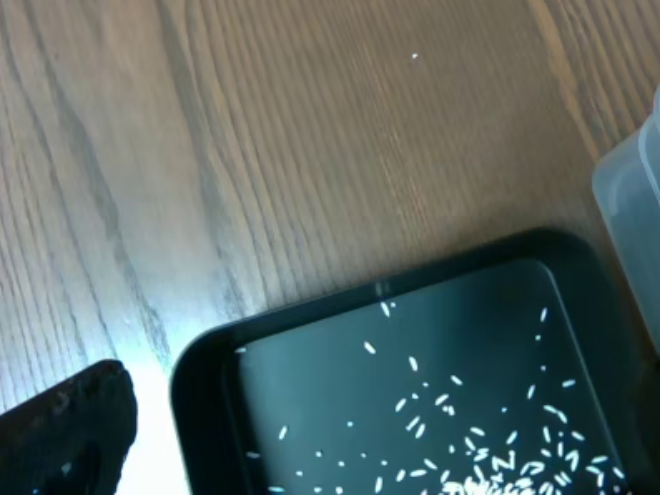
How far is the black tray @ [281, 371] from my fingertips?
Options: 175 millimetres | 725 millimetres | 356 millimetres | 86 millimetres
175 millimetres
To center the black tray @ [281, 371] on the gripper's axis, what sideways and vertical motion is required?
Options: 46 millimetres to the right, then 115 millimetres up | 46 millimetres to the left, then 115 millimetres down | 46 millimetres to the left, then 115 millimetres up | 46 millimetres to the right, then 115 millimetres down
46 millimetres to the left, then 115 millimetres down
